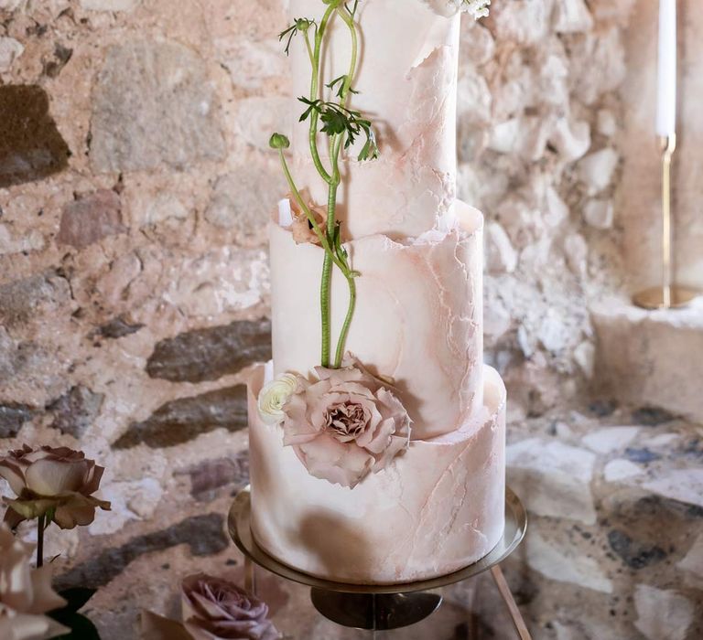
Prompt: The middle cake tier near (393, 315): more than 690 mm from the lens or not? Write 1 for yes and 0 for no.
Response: 1

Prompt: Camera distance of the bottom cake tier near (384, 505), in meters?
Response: It's about 1.411 m away.

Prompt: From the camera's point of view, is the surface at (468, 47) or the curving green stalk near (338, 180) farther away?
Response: The more distant is the surface at (468, 47).

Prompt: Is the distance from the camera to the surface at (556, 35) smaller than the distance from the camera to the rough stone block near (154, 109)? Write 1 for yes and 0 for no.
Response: 0

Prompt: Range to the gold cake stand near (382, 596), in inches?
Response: 61.0 in or so.

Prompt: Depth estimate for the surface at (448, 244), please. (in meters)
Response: 1.388 m or so.

